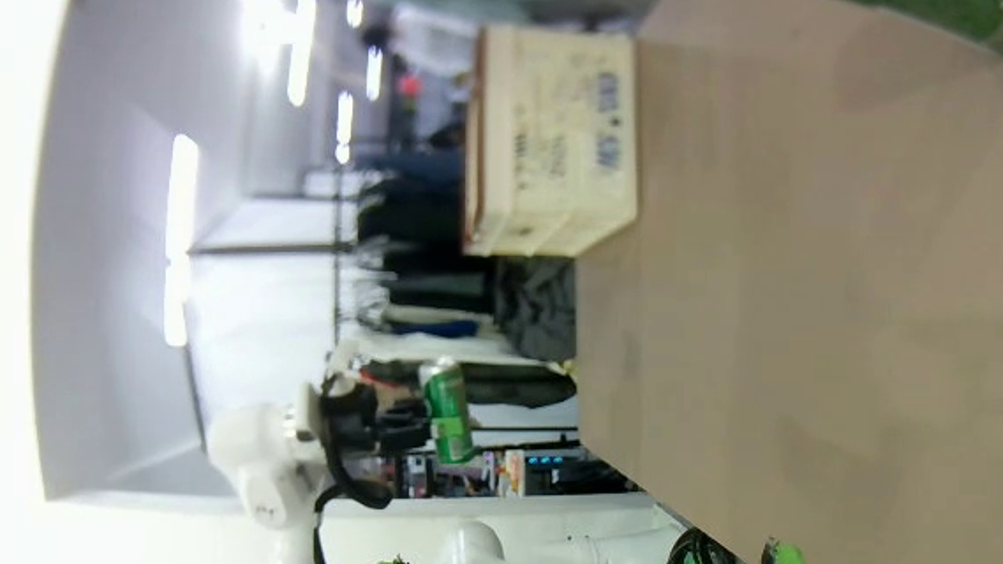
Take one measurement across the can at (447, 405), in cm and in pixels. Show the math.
True span ≈ 13.2 cm
Opposite edges: (437, 361), (461, 462)
Span in pixels = √((461 - 437)² + (462 - 361)²) = 104 px
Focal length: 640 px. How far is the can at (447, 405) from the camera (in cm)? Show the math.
Depth = focal length × true span / span in pixels = 640 × 13.2 / 104 = 81.2 cm
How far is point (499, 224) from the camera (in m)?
0.856
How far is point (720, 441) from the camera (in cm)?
57.3
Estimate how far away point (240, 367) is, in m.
2.238
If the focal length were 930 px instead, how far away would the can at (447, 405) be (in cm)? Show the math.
Depth = focal length × true span / span in pixels = 930 × 13.2 / 104 = 118.0 cm
